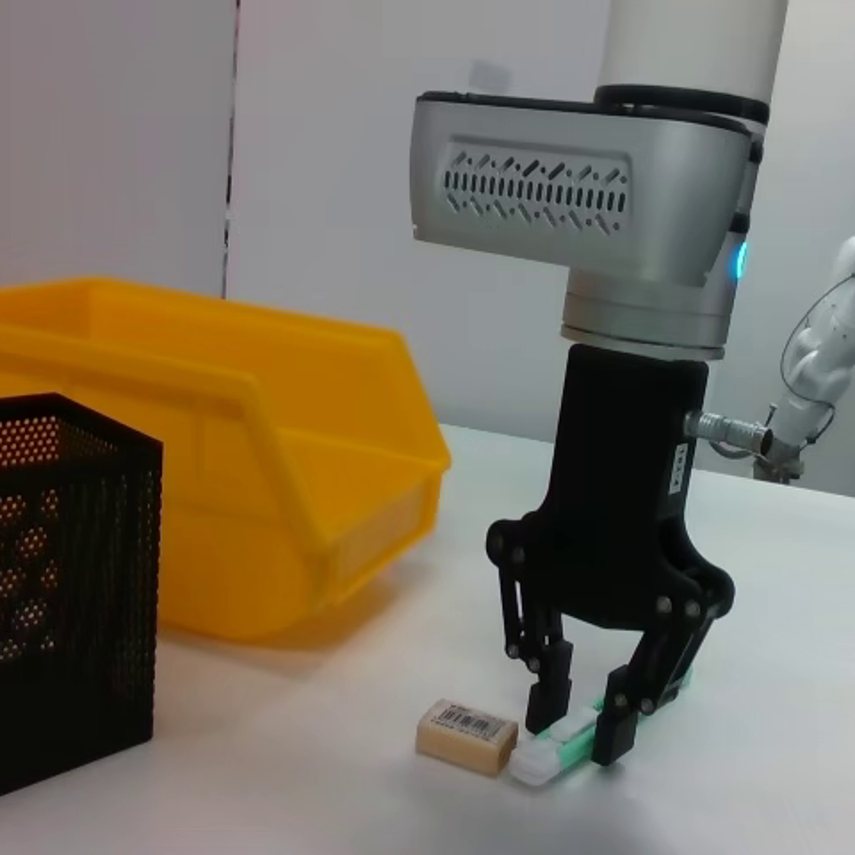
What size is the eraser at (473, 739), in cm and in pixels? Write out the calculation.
Physical span ~ 3.3 cm
Edges: (421, 723), (509, 751)
Span in pixels = sqrt((509 - 421)**2 + (751 - 723)**2) = 92 px
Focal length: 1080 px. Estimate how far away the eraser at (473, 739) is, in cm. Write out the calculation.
Depth = focal length * physical span / span in pixels = 1080 * 3.3 / 92 = 38.7 cm
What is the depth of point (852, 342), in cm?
183.9
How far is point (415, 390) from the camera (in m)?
0.535
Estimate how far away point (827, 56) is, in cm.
226.8
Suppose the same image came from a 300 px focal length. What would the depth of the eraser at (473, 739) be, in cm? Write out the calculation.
Depth = focal length * physical span / span in pixels = 300 * 3.3 / 92 = 10.8 cm
